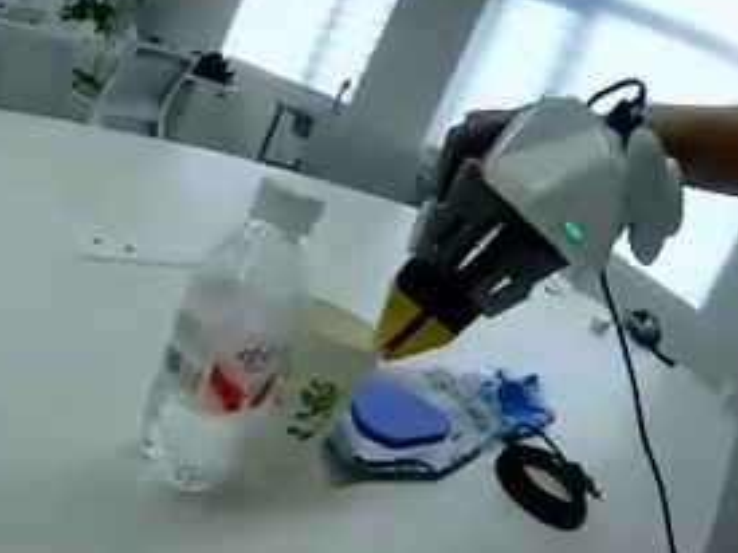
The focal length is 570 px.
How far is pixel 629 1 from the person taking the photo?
8.045 feet

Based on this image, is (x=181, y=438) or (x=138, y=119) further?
(x=138, y=119)

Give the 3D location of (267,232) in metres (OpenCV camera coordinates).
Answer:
(-0.047, -0.021, 0.257)

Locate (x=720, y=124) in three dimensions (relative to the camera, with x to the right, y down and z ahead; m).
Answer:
(0.234, -0.105, 0.311)

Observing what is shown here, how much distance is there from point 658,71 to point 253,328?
9.135ft

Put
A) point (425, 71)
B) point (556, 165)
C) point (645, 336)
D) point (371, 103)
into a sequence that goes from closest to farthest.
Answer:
point (556, 165) < point (645, 336) < point (425, 71) < point (371, 103)

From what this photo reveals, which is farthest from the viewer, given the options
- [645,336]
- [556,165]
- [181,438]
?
[645,336]

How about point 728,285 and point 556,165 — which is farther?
point 728,285

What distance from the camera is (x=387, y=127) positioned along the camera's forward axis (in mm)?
3322

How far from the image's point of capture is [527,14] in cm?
281.4

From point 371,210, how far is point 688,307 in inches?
66.45

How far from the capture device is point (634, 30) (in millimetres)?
2446

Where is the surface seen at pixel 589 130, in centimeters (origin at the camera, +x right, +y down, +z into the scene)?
(10.6, -7.1, 25.0)

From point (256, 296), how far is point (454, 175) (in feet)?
0.449

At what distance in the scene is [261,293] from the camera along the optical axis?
0.258 m

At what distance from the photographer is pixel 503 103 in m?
2.899

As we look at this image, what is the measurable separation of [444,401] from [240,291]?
0.320 meters

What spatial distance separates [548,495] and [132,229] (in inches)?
20.13

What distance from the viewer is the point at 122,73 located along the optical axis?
2.227 m

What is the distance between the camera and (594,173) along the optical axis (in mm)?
238

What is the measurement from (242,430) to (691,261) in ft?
8.173

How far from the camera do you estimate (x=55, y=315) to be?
0.377 m

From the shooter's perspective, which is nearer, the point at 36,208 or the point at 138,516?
the point at 138,516
